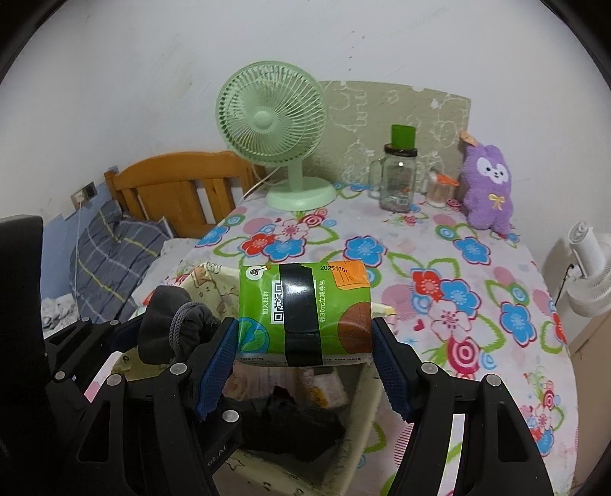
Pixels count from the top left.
The tissue pack located at (304, 313) is how far from the camera?
A. 0.12m B. 0.04m C. 0.06m
A. 0.12m
please estimate depth for pixel (257, 432)
A. 0.57m B. 0.06m C. 0.13m D. 0.27m
C. 0.13m
Which one's nearer, pixel (487, 229) or pixel (111, 287)?
A. pixel (111, 287) B. pixel (487, 229)
B. pixel (487, 229)
